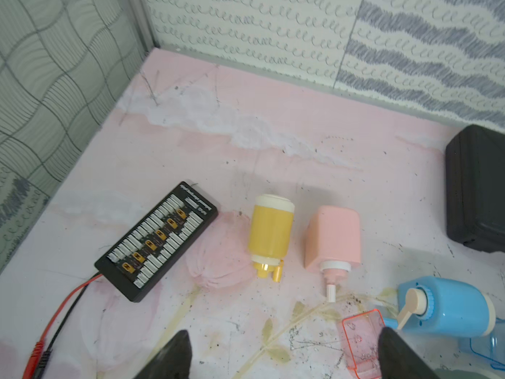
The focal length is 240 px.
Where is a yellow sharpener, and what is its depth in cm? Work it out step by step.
Position in the image: (269, 230)
Edges: (262, 277), (276, 195)
Size in the image = sqrt((276 - 262)^2 + (277 - 195)^2) = 83 px
Physical size: about 8.8 cm
Depth = focal length * physical size / size in the image = 240 * 8.8 / 83 = 25.4 cm
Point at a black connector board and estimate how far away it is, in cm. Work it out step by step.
Position in the image: (156, 238)
Edges: (138, 222), (178, 259)
Size in the image = sqrt((178 - 138)^2 + (259 - 222)^2) = 54 px
Physical size: about 7.0 cm
Depth = focal length * physical size / size in the image = 240 * 7.0 / 54 = 31.1 cm
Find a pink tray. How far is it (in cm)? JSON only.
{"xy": [362, 343], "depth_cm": 30.6}
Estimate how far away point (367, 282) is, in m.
0.34
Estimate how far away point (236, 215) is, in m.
0.36
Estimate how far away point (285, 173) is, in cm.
39.6
